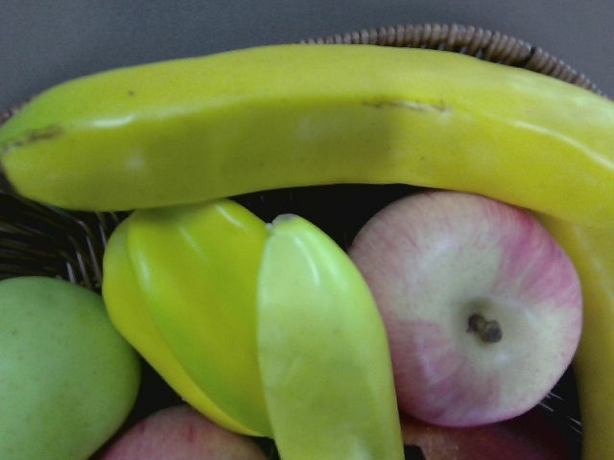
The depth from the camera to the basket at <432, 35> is 0.152 m.
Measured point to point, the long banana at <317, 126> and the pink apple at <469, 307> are 0.071 m apart.
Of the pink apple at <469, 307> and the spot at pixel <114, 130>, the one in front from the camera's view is the spot at pixel <114, 130>.
